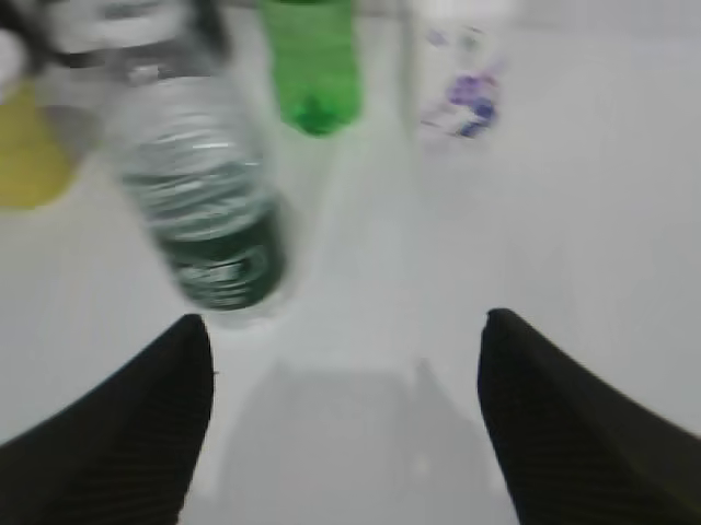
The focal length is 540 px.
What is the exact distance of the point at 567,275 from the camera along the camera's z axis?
26.0 centimetres

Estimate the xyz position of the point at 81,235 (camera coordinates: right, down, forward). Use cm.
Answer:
(-14.5, -0.4, 28.9)

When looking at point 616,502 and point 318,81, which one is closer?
point 616,502

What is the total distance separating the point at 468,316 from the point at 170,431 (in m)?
0.174

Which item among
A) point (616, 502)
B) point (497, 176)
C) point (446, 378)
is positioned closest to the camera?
point (616, 502)

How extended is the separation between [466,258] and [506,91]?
0.467 ft

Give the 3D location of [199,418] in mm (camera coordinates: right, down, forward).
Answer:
(-32, 37, 113)

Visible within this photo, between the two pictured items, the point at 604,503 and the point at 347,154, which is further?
the point at 347,154

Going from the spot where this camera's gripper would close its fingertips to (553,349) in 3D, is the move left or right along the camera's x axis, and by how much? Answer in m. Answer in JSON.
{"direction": "right", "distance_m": 0.038}

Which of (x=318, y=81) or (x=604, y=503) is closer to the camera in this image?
(x=604, y=503)

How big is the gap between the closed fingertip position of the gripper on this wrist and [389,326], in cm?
12.8

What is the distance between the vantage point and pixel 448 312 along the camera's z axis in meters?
0.250

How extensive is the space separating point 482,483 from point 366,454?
46mm

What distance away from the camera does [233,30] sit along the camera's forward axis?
408 millimetres

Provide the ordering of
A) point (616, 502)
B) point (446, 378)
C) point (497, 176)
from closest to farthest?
point (616, 502) → point (446, 378) → point (497, 176)

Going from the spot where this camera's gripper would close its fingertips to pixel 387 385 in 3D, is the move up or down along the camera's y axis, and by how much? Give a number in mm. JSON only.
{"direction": "down", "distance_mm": 36}

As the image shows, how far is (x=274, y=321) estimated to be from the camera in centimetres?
25.1

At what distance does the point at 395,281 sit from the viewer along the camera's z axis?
0.856ft

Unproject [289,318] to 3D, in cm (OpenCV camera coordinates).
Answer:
(-3.0, 3.6, 25.2)

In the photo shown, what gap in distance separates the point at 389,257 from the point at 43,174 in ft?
0.663

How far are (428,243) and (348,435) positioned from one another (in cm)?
10.4

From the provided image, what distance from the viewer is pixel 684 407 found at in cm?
22.3

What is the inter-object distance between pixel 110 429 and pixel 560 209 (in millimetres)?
257

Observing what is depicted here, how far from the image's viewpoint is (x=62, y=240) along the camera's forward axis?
0.944ft

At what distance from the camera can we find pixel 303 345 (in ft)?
0.799

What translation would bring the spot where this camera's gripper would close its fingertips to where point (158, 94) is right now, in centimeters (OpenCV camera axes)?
(-6.0, -7.2, 4.8)

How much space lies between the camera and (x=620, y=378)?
230mm
